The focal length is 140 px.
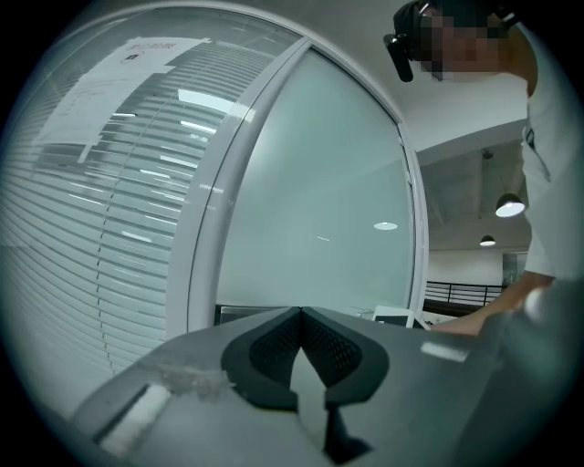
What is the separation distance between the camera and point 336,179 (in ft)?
1.176

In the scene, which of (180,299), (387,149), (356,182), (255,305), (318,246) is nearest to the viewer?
(180,299)

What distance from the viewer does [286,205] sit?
27.8 cm

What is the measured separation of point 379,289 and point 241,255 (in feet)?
1.567

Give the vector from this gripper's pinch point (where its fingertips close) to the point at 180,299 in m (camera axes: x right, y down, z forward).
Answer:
(-0.152, 0.028, 0.025)

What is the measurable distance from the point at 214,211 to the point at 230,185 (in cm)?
4.5

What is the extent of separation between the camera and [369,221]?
16.57 inches

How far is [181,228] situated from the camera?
0.144 meters

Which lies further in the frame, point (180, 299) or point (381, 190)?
point (381, 190)

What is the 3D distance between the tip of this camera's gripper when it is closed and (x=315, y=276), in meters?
0.200

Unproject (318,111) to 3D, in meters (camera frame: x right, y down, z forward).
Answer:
(0.075, -0.399, 0.353)

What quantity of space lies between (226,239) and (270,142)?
0.226 metres

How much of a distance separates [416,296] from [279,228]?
0.859m

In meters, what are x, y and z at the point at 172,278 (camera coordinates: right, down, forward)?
(-0.151, 0.054, 0.133)

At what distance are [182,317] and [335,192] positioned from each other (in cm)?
40.1

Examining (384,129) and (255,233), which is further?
(384,129)

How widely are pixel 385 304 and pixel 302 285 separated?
16.90 inches

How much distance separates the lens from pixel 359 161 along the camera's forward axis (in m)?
0.426

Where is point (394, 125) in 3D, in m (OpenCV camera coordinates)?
(0.777, -0.857, 0.760)

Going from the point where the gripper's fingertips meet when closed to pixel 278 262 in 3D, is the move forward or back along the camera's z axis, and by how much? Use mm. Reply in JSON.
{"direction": "forward", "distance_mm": 152}

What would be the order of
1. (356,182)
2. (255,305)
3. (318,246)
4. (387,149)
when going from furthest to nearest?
(387,149) > (356,182) > (318,246) > (255,305)

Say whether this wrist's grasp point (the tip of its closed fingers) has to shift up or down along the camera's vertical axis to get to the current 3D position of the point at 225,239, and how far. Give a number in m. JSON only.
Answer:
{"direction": "up", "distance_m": 0.047}

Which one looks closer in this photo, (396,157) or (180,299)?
(180,299)

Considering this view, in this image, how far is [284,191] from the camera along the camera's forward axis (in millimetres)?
278

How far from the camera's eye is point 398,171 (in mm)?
614

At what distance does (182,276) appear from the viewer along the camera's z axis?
139mm

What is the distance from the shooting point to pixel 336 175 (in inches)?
14.15
